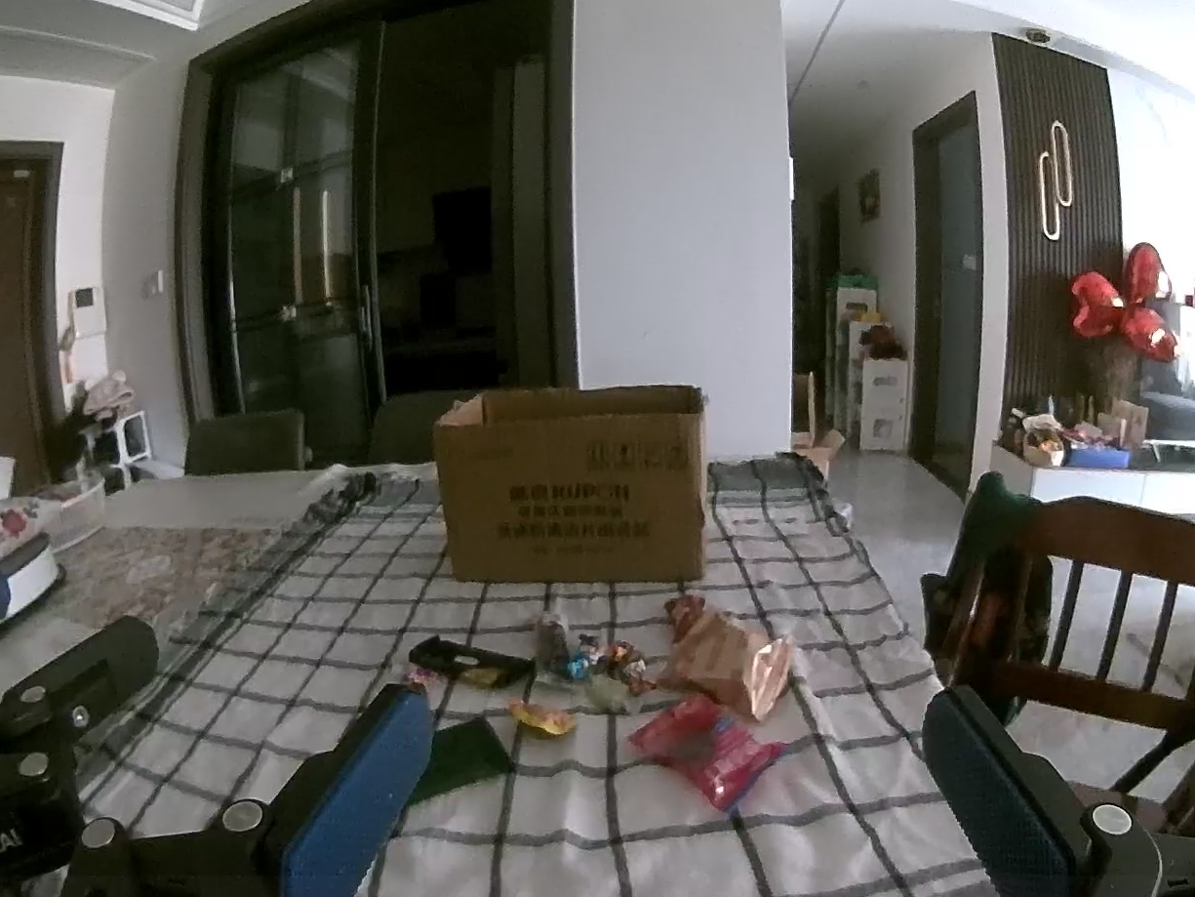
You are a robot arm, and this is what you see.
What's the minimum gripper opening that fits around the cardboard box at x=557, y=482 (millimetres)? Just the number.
229
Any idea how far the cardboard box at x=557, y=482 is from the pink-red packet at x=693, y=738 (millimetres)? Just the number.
254
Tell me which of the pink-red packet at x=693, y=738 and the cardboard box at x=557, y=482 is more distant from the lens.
cardboard box
